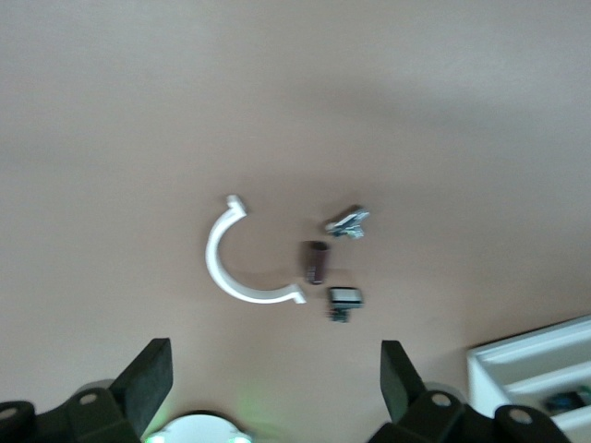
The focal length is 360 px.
does the camera sit more than 8cm from the point at [504, 412]
Format: JSON
=> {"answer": true}
please estimate depth for the point at [48, 333]
(in cm) Round it. Format: JSON
=> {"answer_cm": 56}
dist the point at [395, 235] to the point at [225, 399] in cm? Round it. Format: JSON
=> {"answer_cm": 43}
Find the depth of the point at [225, 399]. (in cm) Round it. Format: JSON
=> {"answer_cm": 66}
Find the distance between the point at [517, 318] and the camera. (in cm) Round it. Format: JSON
=> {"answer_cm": 65}
Estimate the distance from the camera to the point at [509, 411]. (in cm) Round it. Format: JSON
=> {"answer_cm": 10}
